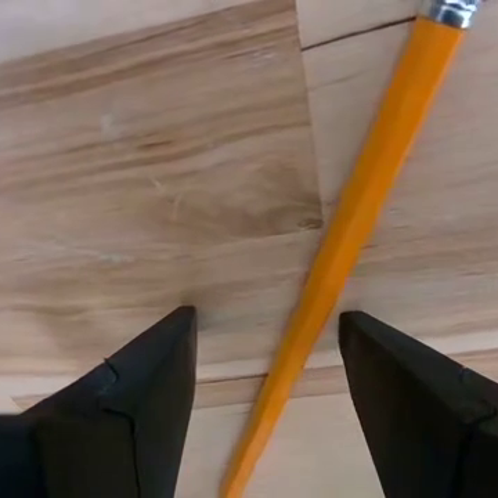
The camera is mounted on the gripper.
Q: What's the left-right separation from the fingertips to the yellow pencil seen at column 299, row 338?
A: 0.4 cm to the right
